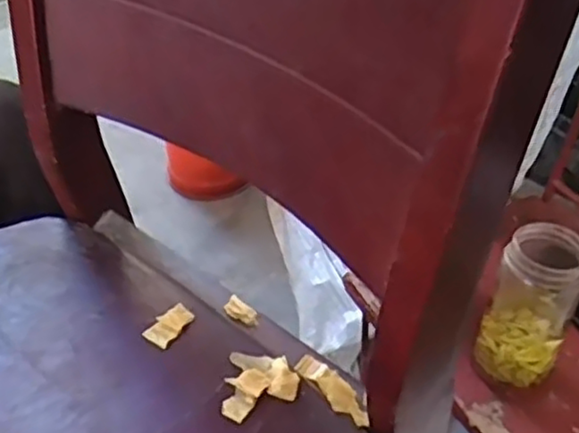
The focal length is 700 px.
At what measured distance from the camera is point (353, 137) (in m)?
0.352

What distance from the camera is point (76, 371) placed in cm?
45.7

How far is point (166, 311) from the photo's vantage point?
0.489 meters

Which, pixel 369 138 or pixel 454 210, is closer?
pixel 454 210

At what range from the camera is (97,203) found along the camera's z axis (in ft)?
1.950

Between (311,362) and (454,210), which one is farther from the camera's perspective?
(311,362)

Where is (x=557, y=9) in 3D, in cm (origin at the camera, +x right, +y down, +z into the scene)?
(10.3, -8.0, 27.0)

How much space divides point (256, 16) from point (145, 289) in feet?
0.746

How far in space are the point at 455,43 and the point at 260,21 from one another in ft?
0.477

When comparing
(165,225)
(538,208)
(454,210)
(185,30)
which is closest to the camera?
(454,210)

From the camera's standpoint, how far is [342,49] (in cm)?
34.3

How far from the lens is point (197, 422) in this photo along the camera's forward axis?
16.68 inches

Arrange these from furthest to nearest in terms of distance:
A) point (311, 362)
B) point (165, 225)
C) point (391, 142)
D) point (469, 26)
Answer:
1. point (165, 225)
2. point (311, 362)
3. point (391, 142)
4. point (469, 26)

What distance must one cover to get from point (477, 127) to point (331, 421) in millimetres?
230

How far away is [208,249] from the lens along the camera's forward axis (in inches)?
46.45

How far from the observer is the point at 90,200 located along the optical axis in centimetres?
58.6

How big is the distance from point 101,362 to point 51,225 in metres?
0.156

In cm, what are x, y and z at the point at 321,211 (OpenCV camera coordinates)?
(1.8, -0.3, 38.9)

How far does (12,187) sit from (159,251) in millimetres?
164

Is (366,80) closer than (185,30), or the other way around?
(366,80)

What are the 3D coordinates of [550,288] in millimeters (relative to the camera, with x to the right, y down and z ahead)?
(209, 58, 560)

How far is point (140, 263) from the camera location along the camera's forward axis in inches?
21.46

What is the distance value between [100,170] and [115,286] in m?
0.111
